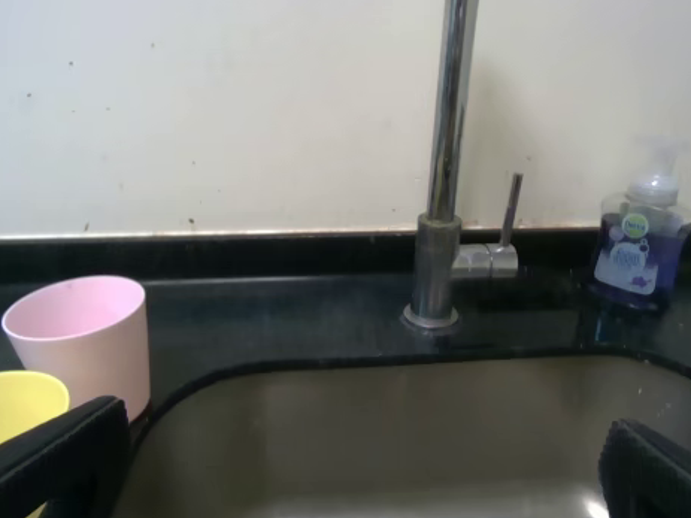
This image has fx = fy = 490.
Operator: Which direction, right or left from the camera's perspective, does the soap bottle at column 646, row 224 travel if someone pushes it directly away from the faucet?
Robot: right
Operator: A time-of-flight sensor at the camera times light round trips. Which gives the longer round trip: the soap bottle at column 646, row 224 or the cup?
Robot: the soap bottle
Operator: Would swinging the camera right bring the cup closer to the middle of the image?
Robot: no
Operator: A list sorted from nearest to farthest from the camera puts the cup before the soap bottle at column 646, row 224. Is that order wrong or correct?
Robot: correct
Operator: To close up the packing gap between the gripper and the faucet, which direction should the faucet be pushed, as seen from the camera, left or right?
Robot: left
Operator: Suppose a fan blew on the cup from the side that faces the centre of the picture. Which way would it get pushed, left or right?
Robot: left
